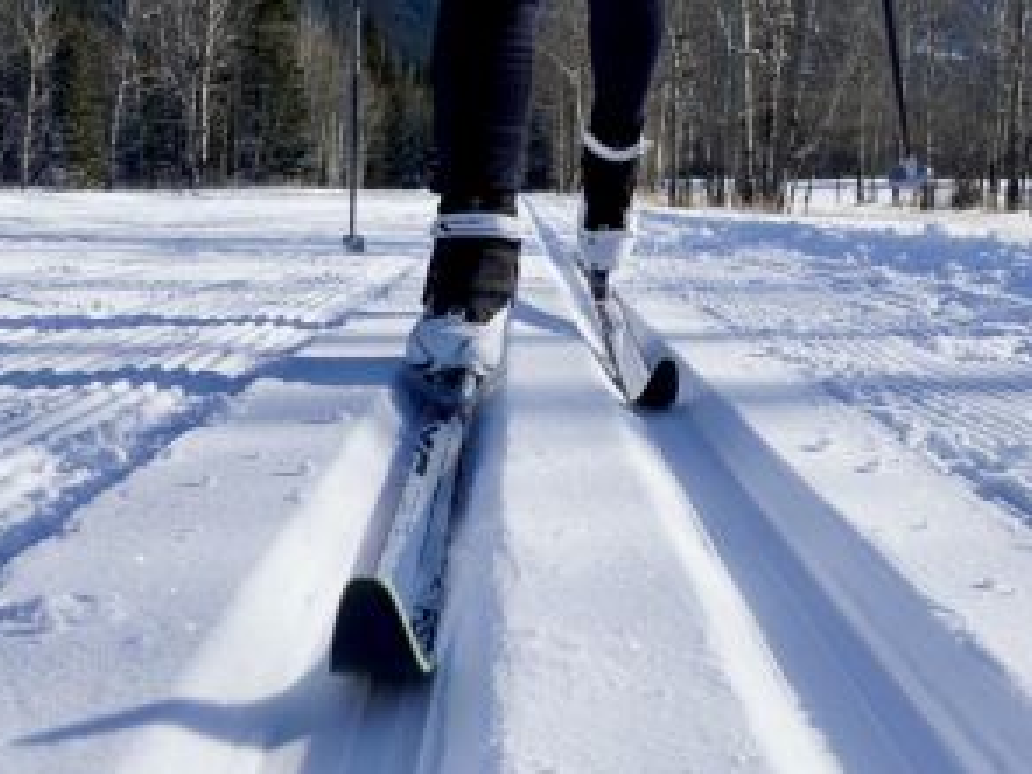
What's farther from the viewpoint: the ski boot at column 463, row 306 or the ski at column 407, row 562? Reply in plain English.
Between the ski boot at column 463, row 306 and the ski at column 407, row 562, the greater distance from the camera belongs to the ski boot.
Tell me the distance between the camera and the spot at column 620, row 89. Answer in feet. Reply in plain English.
The estimated depth of the spot at column 620, row 89 from the camera is 5.8 feet.
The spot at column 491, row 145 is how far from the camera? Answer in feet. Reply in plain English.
The spot at column 491, row 145 appears at a camera distance of 4.8 feet.
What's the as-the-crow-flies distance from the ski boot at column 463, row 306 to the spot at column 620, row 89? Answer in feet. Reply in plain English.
distance from the ski boot at column 463, row 306 to the spot at column 620, row 89 is roughly 1.5 feet
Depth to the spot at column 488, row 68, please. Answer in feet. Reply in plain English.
Measured from the camera, the spot at column 488, row 68 is 4.7 feet away.
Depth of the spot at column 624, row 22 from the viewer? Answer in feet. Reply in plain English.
The spot at column 624, row 22 lies at roughly 5.6 feet from the camera.
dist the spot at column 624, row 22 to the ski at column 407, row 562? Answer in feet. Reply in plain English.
The Euclidean distance from the spot at column 624, row 22 to the ski at column 407, row 562 measures 2.9 feet.
